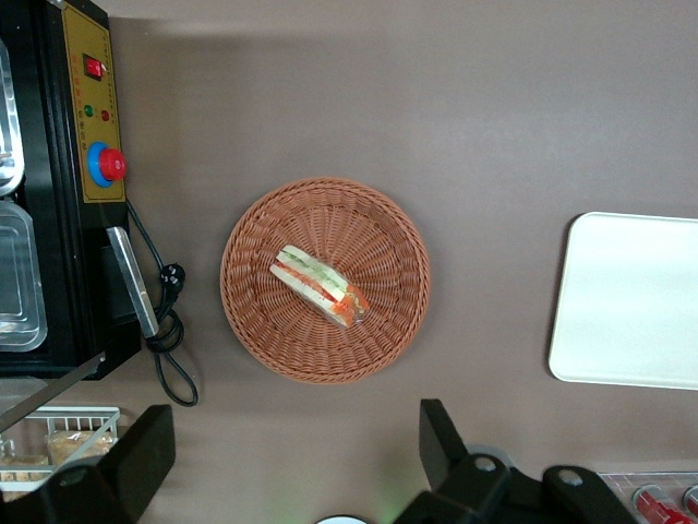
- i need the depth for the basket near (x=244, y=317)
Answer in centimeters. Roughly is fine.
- 61 centimeters
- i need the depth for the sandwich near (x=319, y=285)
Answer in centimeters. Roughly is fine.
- 54 centimeters
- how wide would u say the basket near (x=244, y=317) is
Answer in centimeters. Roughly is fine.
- 29 centimeters
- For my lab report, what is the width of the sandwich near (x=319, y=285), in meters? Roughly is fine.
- 0.05 meters
